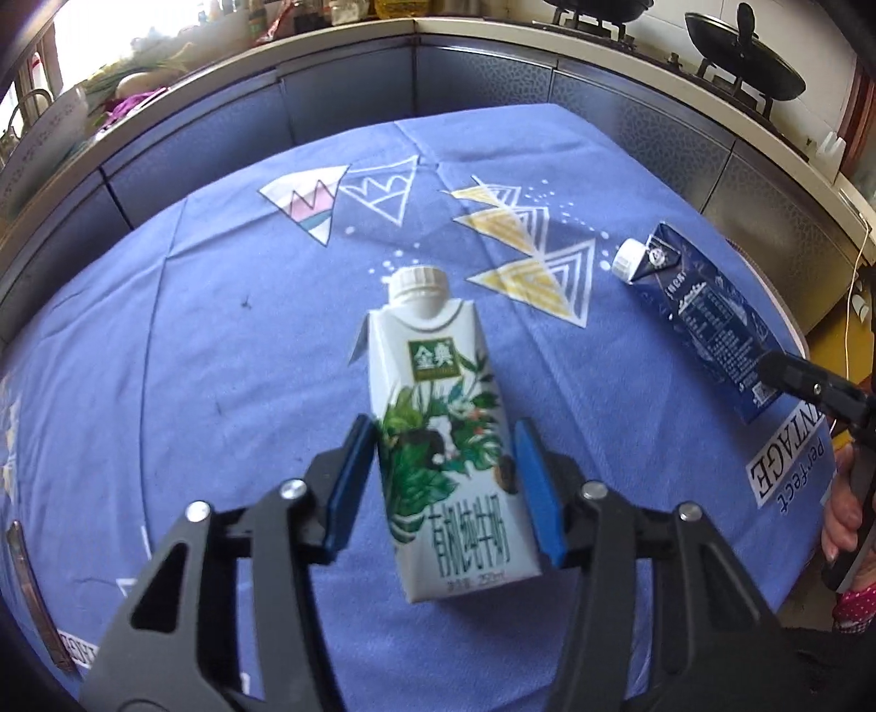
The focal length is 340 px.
breadth of the white carton ... 5cm
closer: the white carton or the blue cloth ... the white carton
